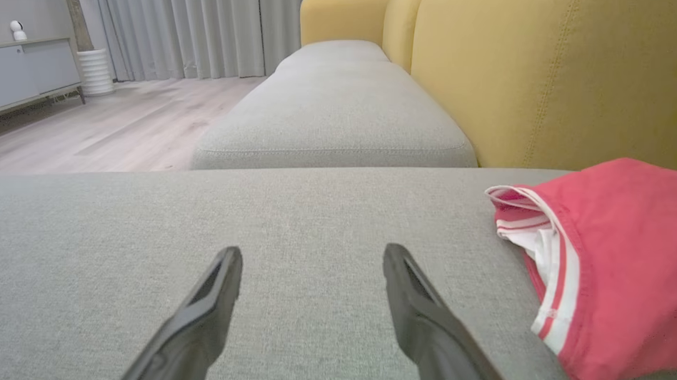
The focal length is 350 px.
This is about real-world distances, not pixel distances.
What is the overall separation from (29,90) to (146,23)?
165.5cm

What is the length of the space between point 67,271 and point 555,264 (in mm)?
340

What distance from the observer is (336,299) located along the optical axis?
22.9 centimetres

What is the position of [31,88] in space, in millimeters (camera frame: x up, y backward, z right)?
(708, -2272, -2107)

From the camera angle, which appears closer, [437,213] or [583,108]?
[437,213]

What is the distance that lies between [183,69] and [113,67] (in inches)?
29.42

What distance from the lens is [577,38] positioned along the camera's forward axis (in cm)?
52.0

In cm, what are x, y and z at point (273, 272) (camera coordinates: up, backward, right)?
(-6.1, -25.0, -4.7)

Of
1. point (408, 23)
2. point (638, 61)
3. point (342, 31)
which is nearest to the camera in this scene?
point (638, 61)

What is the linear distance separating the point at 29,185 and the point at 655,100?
868mm

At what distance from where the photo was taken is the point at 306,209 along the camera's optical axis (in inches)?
13.19

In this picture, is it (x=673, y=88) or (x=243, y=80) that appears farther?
(x=243, y=80)

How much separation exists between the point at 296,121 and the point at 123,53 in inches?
152.90

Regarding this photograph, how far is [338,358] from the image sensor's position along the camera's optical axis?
19.0cm

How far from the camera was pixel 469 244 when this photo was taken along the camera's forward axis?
0.953 feet

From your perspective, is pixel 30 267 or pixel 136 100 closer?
pixel 30 267

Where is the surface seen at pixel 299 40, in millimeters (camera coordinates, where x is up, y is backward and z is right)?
(1504, -3713, -403)

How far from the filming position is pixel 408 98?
0.90 metres

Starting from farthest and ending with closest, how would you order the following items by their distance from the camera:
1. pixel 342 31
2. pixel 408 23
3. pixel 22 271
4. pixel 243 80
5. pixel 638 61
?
pixel 243 80 → pixel 342 31 → pixel 408 23 → pixel 638 61 → pixel 22 271

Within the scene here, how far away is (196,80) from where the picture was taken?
12.046 ft

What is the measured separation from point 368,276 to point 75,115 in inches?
118.80

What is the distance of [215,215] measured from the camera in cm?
32.3

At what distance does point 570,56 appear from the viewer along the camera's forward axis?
530mm
